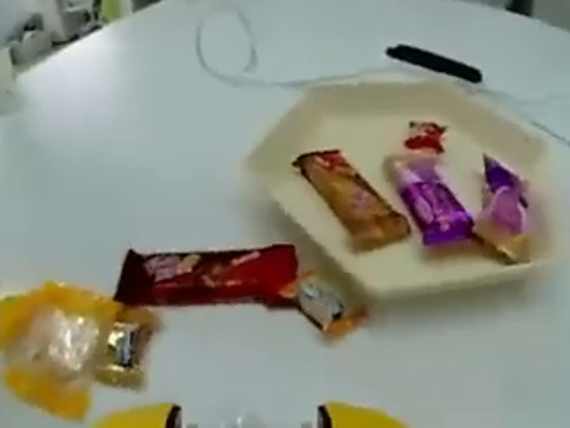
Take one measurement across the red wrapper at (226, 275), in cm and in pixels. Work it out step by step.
Real size: about 9.4 cm
Endpoints: (121, 275), (294, 275)
Size in the image = 294 - 121 = 173 px
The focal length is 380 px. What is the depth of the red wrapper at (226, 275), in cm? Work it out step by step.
Distance from the camera = focal length * real size / size in the image = 380 * 9.4 / 173 = 20.6 cm
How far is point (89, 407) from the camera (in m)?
0.16
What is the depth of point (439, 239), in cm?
18.7
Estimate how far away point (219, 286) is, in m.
0.19
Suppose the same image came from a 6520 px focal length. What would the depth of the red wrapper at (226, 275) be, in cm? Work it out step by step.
Distance from the camera = focal length * real size / size in the image = 6520 * 9.4 / 173 = 354.3 cm
